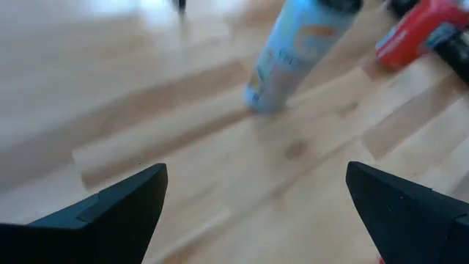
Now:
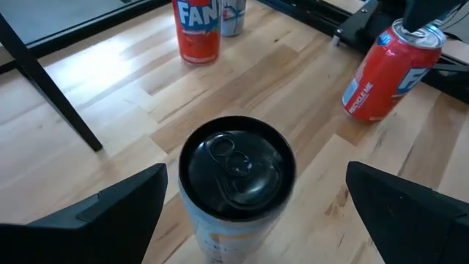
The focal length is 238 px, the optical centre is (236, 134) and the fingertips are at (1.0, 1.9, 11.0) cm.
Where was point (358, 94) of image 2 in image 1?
[392, 40]
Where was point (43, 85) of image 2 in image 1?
out of view
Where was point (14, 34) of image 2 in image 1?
out of view
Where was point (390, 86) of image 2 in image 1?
[421, 36]
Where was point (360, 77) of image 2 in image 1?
[400, 25]
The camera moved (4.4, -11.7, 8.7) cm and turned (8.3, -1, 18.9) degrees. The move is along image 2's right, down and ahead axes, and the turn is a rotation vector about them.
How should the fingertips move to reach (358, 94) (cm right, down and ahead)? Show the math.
Same point in image 1: (392, 40)
Lens distortion: small
Corrected for the turn = (392, 40) rotated by (-8.3, 1, -18.9) degrees = (357, 34)
Disparity in y = 34 - 94 = -60 px
Pixels from centre = 34 - 134 = -100 px
Depth = (focal length * move down - pixels from centre * move ahead) / disparity = (238 * (-11.7) - (-100) * 8.7) / (-60) = (-2784.6 - (-870)) / (-60) = -1914.6 / (-60) = 31.9 cm
Right of the camera ~ 16.6 cm
Down from the camera ~ -5.3 cm
Offset = (right, down, depth) - fingertips = (16.6, -5.3, 31.9) - (1.0, 1.9, 11.0) = (15.6, -7.2, 20.9) cm
Between the fingers? no
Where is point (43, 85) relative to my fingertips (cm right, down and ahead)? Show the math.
Same point in image 1: out of view, so can't triangulate
Depth by eye ~ 19.0 cm
Right of the camera ~ -15.6 cm
Down from the camera ~ -3.9 cm
Offset = (right, down, depth) - fingertips = (-15.6, -3.9, 19.0) - (1.0, 1.9, 11.0) = (-16.6, -5.8, 8.0) cm
Between the fingers? no
